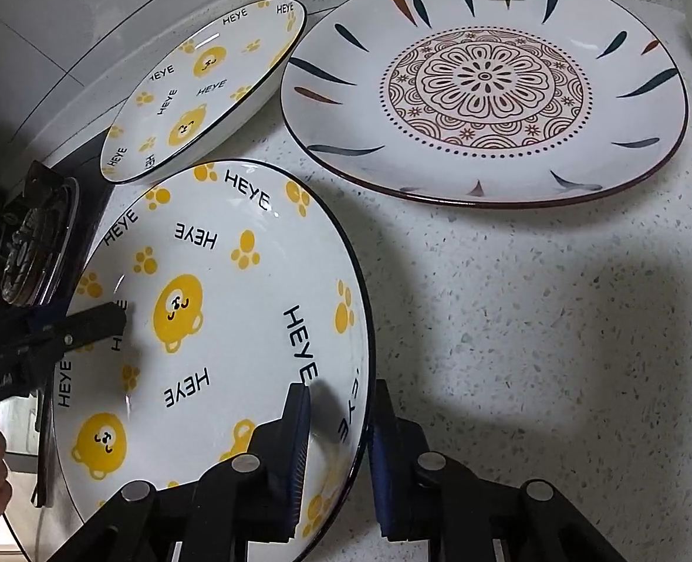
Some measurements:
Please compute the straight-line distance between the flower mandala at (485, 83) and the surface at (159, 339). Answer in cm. 21.5cm
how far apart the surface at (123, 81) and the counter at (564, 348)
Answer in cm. 48.6cm
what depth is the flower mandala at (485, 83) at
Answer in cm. 14.8cm
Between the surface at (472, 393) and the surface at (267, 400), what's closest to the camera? the surface at (472, 393)
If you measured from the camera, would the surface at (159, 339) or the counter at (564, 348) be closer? the counter at (564, 348)
